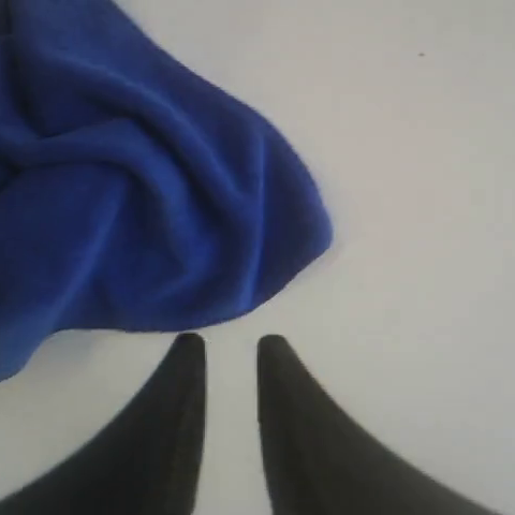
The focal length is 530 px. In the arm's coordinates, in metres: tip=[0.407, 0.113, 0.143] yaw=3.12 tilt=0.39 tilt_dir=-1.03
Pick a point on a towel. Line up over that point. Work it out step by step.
Towel: pixel (122, 205)
Spot straight below the gripper: (284, 301)
Error right in the picture ≈ -0.077 m
Error up in the picture ≈ 0.043 m
Picture right, in the arm's axes = (cos(yaw), sin(yaw)) = (cos(3.12), sin(3.12)) = (-1.000, 0.022)
Picture up, in the arm's axes = (-sin(yaw), cos(yaw)) = (-0.022, -1.000)
Move = error right × picture right + error up × picture up = -0.077 × (-1.000, 0.022) + 0.043 × (-0.022, -1.000) = (0.076, -0.045) m
Target = tip + move = (0.407, 0.113) + (0.076, -0.045) = (0.483, 0.068) m
Distance to move = √(0.076² + (-0.045)²) = 0.088 m
Already lined up (within 0.02 m)? 0.088 ≥ 0.02, so no
